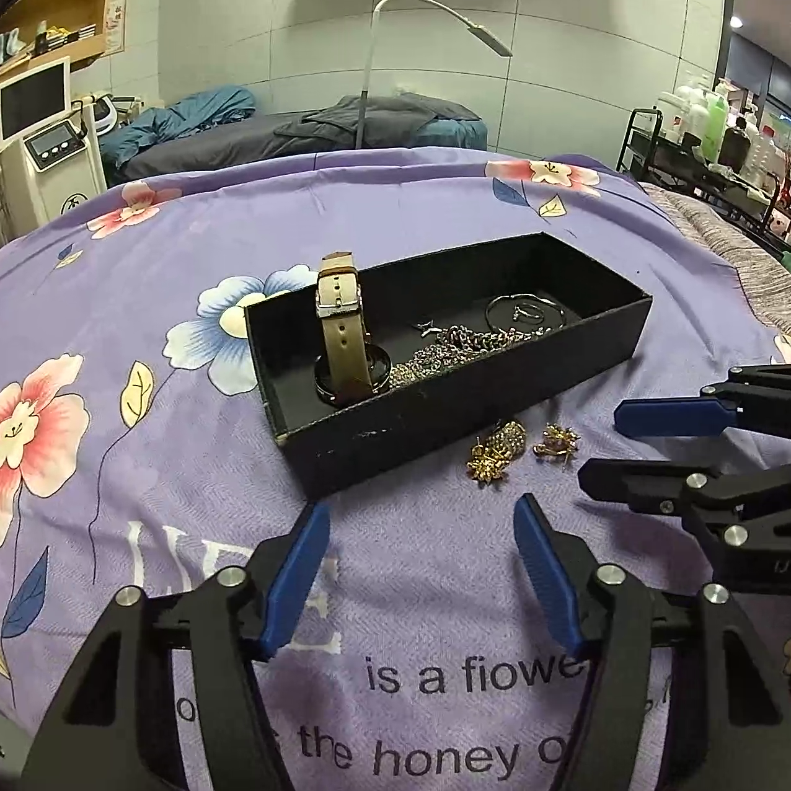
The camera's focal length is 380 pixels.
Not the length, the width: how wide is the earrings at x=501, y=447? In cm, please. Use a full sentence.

The width across the earrings at x=501, y=447 works out to 1.8 cm.

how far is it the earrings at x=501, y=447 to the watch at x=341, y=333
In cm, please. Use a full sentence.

The Euclidean distance from the earrings at x=501, y=447 to the watch at x=341, y=333 measures 8.2 cm.

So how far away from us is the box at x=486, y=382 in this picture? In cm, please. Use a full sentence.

By my estimate, the box at x=486, y=382 is 14.8 cm from the camera.

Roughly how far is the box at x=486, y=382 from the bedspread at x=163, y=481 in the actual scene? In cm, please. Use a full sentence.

distance from the box at x=486, y=382 to the bedspread at x=163, y=481 is roughly 14.6 cm

